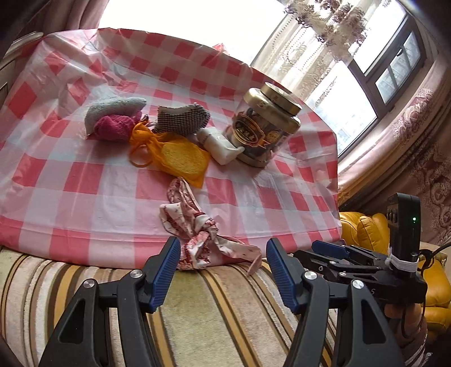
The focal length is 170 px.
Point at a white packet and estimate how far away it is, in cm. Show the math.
Pixel: (221, 149)
Endpoints: (197, 131), (235, 157)
Apparent size = sqrt((235 - 197)^2 + (157 - 131)^2) = 46 px
True size ≈ 9.3 cm
Distance from the camera = focal length * true size / apparent size = 170 * 9.3 / 46 = 34.4 cm
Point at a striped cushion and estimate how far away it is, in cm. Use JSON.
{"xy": [218, 316], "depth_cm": 12.9}
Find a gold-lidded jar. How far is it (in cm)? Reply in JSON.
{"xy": [265, 120], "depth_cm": 30.2}
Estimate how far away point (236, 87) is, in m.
0.561
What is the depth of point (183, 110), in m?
0.265
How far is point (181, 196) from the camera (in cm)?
23.2
